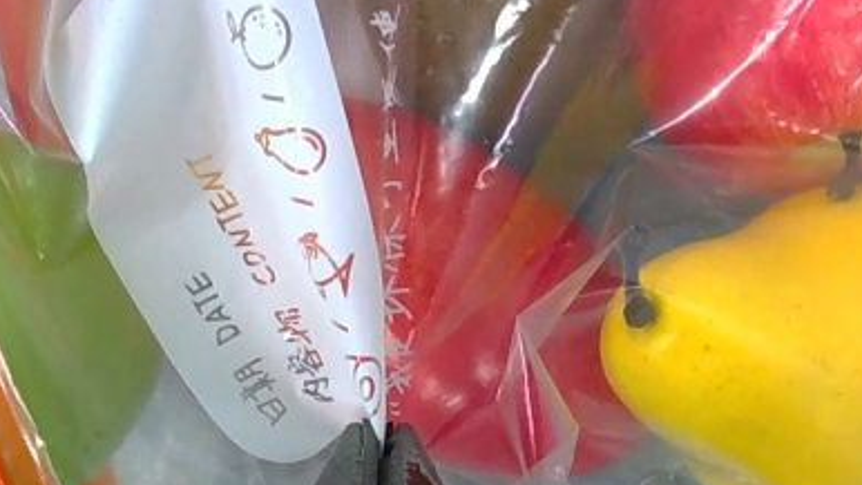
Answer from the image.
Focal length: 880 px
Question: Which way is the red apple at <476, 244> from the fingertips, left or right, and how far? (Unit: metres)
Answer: right 0.022 m

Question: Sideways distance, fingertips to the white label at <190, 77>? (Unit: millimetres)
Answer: left 30 mm

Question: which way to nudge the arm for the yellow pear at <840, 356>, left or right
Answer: right

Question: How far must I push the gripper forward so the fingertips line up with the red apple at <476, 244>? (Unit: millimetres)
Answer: roughly 64 mm

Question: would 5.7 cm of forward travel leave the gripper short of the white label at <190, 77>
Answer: no

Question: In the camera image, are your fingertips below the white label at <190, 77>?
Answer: yes

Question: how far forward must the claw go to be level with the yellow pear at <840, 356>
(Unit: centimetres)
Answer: roughly 1.2 cm

